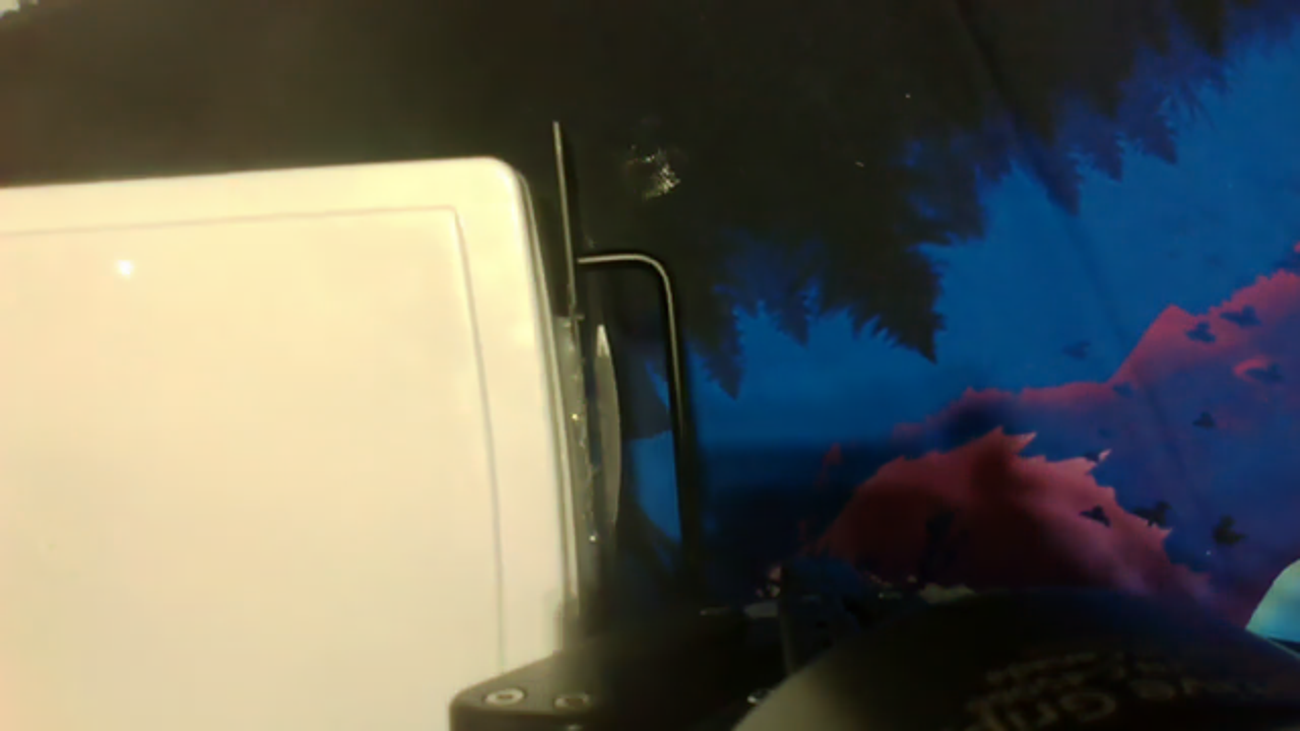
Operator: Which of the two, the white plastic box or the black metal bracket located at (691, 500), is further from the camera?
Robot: The black metal bracket
